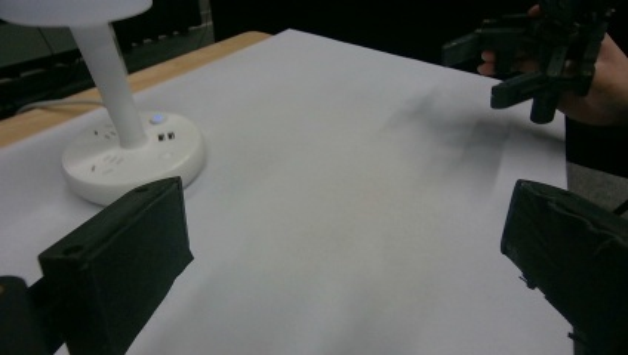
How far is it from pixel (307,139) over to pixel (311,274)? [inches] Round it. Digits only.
7
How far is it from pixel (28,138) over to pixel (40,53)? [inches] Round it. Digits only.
58
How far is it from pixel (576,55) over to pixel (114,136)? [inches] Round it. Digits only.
17
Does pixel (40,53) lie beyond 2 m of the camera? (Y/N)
N
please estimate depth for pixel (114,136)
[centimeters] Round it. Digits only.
29
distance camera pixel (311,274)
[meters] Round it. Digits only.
0.23
